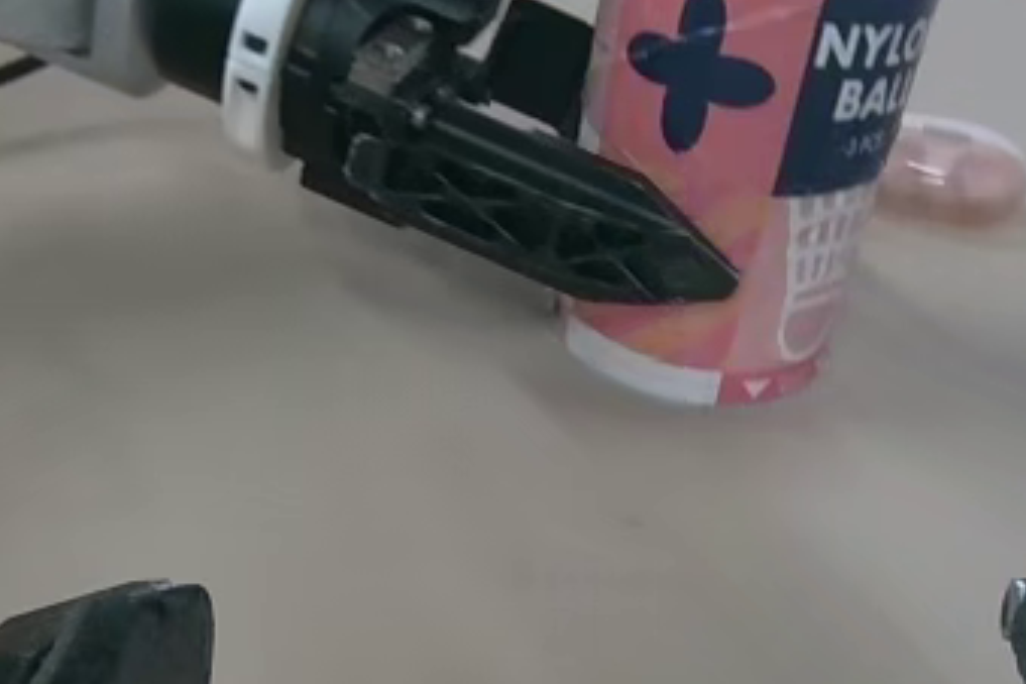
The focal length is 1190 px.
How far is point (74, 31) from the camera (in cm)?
27.1
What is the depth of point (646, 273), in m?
0.255
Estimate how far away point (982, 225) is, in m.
0.374
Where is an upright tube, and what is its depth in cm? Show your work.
Location: (794, 80)
Edges: (594, 52), (905, 101)
Size in the image = √((905 − 594)² + (101 − 52)²) = 315 px
True size ≈ 6.4 cm
Depth = focal length × true size ÷ size in the image = 1190 × 6.4 ÷ 315 = 24.2 cm
